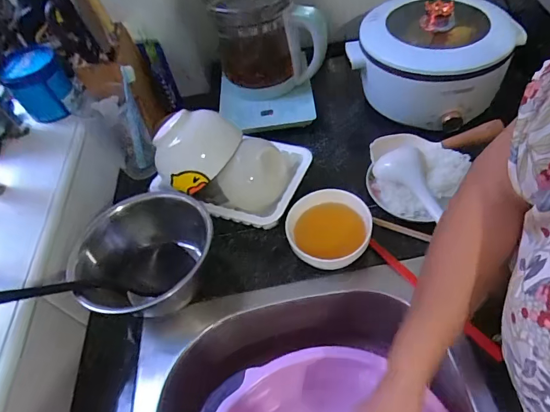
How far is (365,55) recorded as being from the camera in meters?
0.63

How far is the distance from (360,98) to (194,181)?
336 millimetres

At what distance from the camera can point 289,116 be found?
71.9 centimetres

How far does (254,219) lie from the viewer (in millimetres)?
560

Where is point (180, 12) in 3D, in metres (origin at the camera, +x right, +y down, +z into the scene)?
(-0.158, -0.335, 0.696)

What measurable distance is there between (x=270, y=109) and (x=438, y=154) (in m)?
0.32

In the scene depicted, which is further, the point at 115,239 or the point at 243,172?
the point at 243,172

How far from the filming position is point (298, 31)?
0.67 m

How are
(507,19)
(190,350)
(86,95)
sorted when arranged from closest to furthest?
(190,350) < (507,19) < (86,95)

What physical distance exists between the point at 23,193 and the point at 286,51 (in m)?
0.47

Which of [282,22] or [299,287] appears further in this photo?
[282,22]

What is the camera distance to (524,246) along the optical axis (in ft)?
1.05

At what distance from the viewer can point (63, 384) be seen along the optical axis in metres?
0.50

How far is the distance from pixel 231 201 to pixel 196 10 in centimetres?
35.2

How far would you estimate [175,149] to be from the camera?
590mm

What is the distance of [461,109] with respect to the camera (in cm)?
61.0

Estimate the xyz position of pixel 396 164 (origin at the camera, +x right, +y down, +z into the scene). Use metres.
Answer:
(0.185, -0.063, 0.570)

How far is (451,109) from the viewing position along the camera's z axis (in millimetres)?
608

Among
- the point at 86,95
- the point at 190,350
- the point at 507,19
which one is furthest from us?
the point at 86,95

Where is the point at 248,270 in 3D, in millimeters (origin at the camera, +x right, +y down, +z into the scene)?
(-35, 91, 567)

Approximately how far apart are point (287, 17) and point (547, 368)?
608mm

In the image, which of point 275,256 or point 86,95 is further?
point 86,95

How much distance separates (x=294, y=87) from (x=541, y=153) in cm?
53.2
